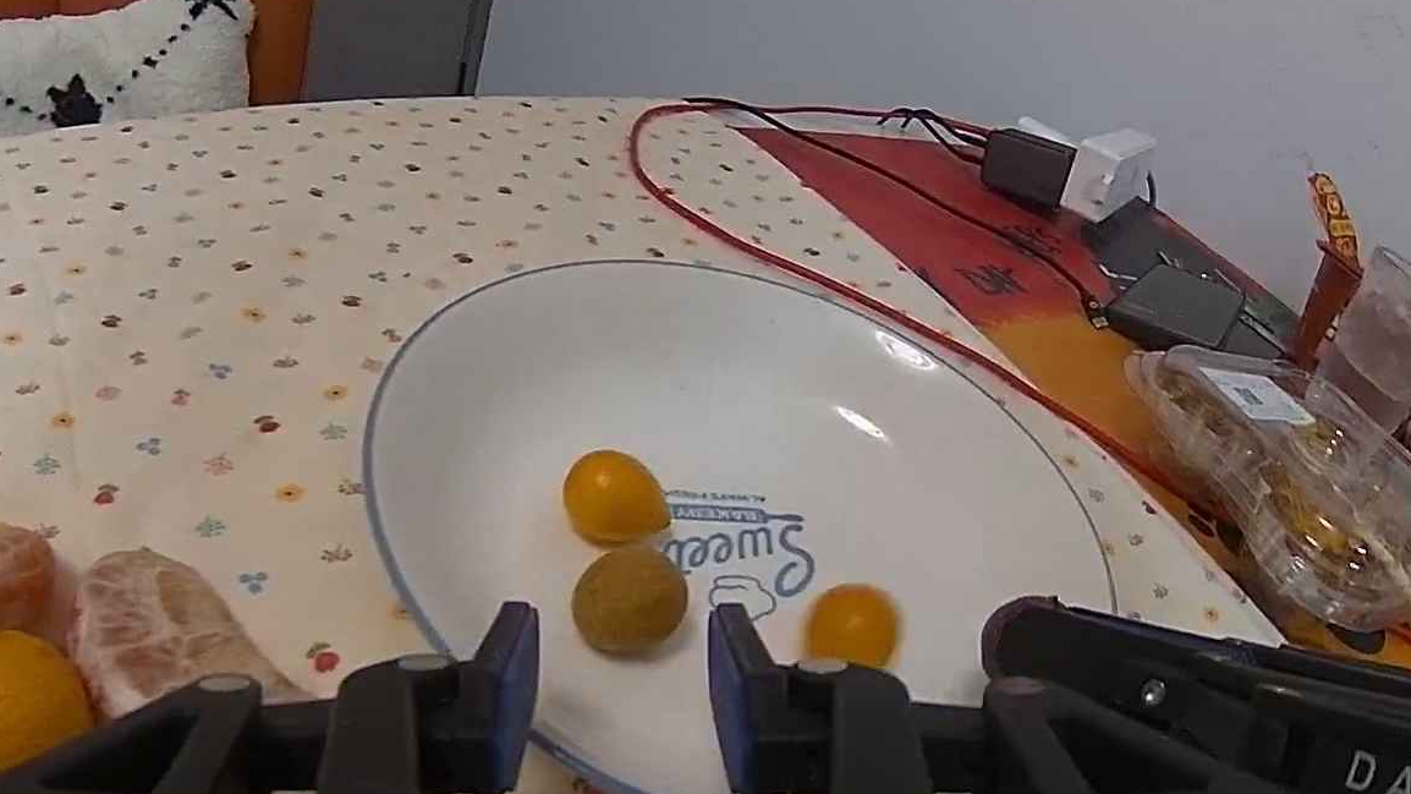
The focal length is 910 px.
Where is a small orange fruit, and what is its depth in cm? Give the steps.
Position in the image: (616, 500)
Edges: (566, 512), (658, 482)
Size in the image = sqrt((658 - 566)**2 + (512 - 482)**2) = 97 px
Physical size ~ 2.6 cm
Depth = focal length * physical size / size in the image = 910 * 2.6 / 97 = 24.4 cm
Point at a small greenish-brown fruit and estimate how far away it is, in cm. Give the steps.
Position in the image: (630, 600)
Edges: (587, 643), (669, 561)
Size in the image = sqrt((669 - 587)**2 + (643 - 561)**2) = 116 px
Physical size ~ 2.7 cm
Depth = focal length * physical size / size in the image = 910 * 2.7 / 116 = 21.2 cm
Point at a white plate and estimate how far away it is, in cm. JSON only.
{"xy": [813, 450], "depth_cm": 29.4}
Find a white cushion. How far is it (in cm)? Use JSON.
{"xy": [168, 53], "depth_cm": 64.5}
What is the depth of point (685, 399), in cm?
29.5
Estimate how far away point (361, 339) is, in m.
0.300
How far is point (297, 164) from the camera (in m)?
0.393
